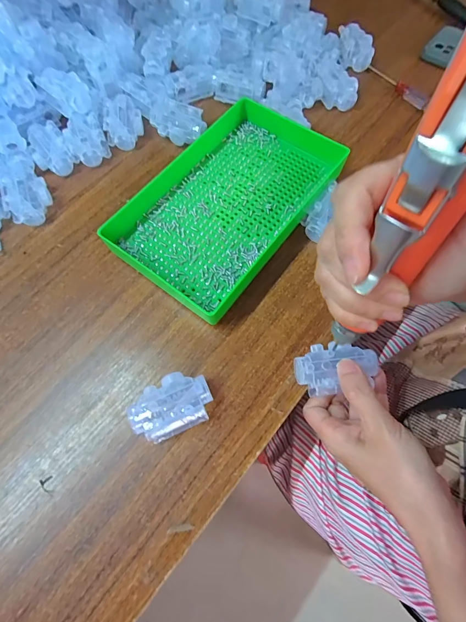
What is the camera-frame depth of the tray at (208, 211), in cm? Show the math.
Edge pixels: (290, 119), (155, 285)
True size across the view ~ 23.2 cm
Apparent size = sqrt((290 - 155)**2 + (285 - 119)**2) = 214 px
Focal length ~ 320 px
Distance from the camera = focal length * true size / apparent size = 320 * 23.2 / 214 = 34.7 cm
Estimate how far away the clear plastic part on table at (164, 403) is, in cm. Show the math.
Edge pixels: (130, 425), (208, 387)
True size across the view ~ 7.5 cm
Apparent size = sqrt((208 - 130)**2 + (425 - 387)**2) = 87 px
Distance from the camera = focal length * true size / apparent size = 320 * 7.5 / 87 = 27.6 cm
